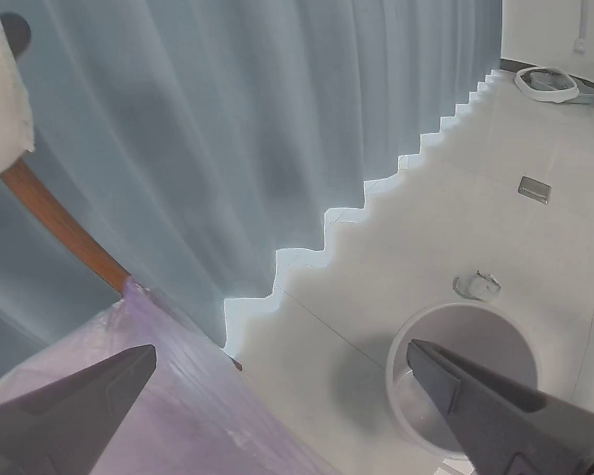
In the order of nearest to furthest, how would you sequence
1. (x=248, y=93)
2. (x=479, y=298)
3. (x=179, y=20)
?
(x=179, y=20)
(x=248, y=93)
(x=479, y=298)

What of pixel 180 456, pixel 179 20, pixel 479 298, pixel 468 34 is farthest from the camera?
pixel 468 34

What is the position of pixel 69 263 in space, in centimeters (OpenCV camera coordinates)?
(-38.8, 5.3, 37.5)

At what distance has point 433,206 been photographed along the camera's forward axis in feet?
2.796

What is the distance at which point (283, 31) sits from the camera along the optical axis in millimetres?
378

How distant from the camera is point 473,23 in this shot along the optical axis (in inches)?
35.73

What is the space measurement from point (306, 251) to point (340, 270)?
12.4cm

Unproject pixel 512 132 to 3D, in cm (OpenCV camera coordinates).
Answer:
(102.6, -46.8, 103.0)

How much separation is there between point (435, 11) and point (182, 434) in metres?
1.251

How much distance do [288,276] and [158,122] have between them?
0.551 m

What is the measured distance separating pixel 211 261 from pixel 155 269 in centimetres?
18.7

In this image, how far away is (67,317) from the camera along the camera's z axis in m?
0.344

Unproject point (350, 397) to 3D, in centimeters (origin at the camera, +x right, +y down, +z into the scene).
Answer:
(11.9, 34.5, 53.8)

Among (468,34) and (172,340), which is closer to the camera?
(172,340)

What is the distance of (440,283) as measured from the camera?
672mm

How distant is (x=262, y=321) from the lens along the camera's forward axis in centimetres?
69.9

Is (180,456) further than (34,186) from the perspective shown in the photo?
No

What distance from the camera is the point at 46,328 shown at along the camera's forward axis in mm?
308

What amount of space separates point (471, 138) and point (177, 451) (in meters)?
1.378

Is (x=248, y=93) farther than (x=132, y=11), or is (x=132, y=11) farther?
(x=248, y=93)

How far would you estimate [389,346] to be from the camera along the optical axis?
1.963 ft

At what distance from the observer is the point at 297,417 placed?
1.730 feet

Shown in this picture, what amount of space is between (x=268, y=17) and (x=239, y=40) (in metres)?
0.068
